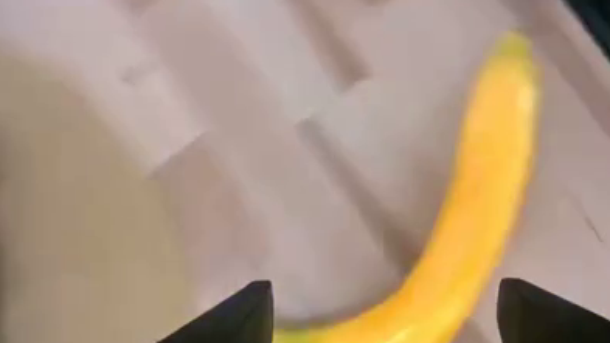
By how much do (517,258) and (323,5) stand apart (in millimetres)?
159

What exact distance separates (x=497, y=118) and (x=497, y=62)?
0.03 metres

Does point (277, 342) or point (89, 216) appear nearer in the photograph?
point (277, 342)

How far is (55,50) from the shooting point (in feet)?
0.94

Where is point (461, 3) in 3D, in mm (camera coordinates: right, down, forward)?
(78, -83, 252)

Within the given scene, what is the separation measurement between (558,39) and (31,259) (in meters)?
0.29

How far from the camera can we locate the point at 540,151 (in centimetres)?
23.5

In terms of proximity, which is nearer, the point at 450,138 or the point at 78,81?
the point at 450,138

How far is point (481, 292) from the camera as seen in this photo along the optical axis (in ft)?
0.76

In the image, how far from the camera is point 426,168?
246 mm

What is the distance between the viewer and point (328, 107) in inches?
10.15

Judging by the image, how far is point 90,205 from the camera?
0.899 ft

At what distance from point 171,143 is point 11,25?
114 mm

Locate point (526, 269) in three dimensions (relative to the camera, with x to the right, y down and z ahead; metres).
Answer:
(0.107, 0.047, 0.231)

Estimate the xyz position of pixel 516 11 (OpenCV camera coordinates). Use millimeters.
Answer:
(104, -78, 247)

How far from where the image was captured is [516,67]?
0.713 ft

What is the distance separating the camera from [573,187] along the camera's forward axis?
0.23 m

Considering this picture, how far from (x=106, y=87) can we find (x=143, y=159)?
0.146 feet

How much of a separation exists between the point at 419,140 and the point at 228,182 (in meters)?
0.10

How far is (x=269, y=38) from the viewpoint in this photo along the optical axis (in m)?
0.27
